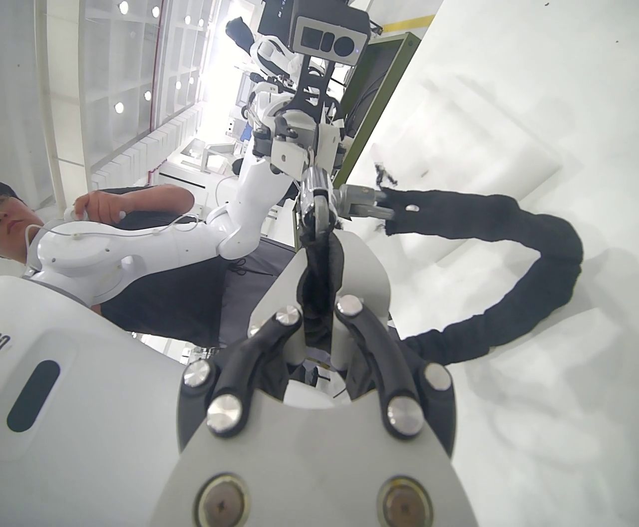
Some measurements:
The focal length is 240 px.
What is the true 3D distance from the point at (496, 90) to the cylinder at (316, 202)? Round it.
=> Approximately 32 cm
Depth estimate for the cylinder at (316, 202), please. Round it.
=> Approximately 12 cm
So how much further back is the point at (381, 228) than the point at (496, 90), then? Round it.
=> Approximately 16 cm
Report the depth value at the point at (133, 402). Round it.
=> Approximately 26 cm
